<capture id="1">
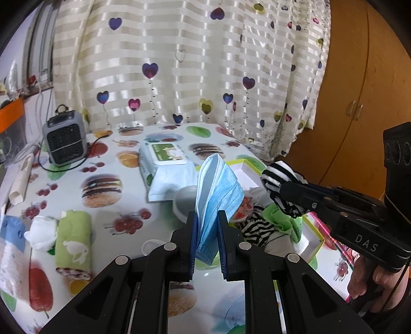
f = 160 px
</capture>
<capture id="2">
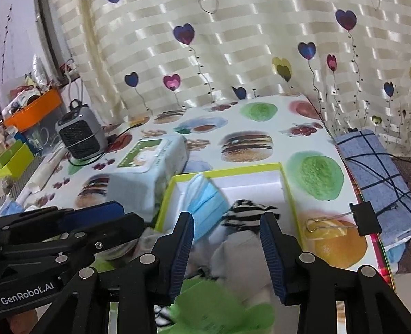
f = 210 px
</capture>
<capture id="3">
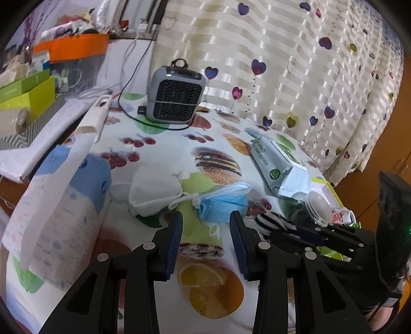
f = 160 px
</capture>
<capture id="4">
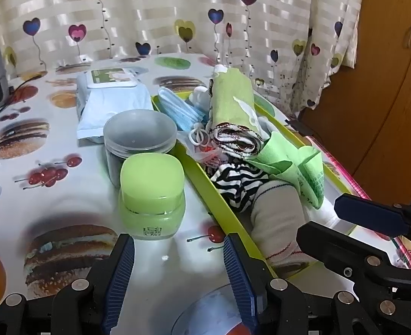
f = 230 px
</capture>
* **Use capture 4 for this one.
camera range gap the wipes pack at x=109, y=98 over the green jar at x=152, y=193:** 9.1 centimetres
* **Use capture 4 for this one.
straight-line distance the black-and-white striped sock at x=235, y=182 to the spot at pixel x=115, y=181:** 11.6 centimetres
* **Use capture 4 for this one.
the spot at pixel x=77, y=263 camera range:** 15.9 centimetres
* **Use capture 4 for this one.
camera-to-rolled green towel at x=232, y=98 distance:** 22.2 centimetres
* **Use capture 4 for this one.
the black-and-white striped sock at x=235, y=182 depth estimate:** 21.0 centimetres
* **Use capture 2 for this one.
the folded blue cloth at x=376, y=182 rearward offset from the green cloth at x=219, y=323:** 28.8 centimetres
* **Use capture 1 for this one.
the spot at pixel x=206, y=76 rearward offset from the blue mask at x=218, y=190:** 43.0 centimetres
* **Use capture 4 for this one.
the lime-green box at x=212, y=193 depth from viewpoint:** 20.9 centimetres
